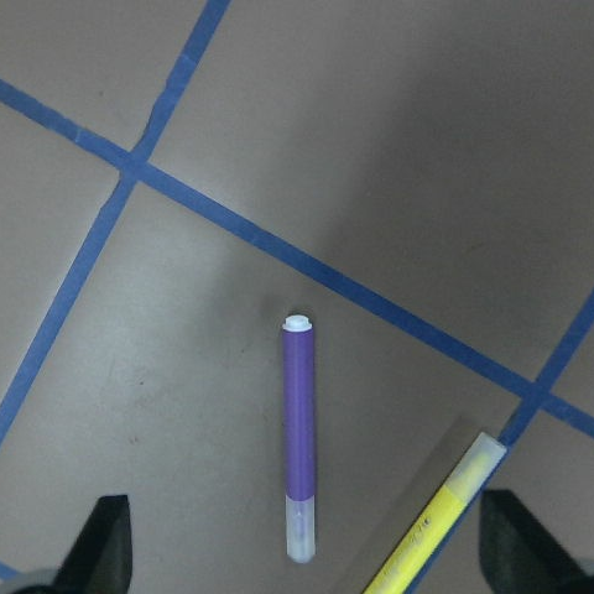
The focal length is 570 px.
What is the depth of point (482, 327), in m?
0.30
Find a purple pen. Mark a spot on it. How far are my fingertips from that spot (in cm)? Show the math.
Where the fingertips would meet: at (301, 505), depth: about 16.0 cm
Purple pen: at (298, 334), depth: about 29.0 cm
Ahead = object depth - fingertip depth = 29.0 - 16.0 = 13.0 cm
Right of the fingertips: about 0.9 cm
Down from the fingertips: about -4.0 cm
Straight-line distance = sqrt(ahead^2 + right^2 + down^2) = sqrt(13.0^2 + 0.9^2 + (-4.0)^2) = 13.6 cm
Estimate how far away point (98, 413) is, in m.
0.31
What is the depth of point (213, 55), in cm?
28.0
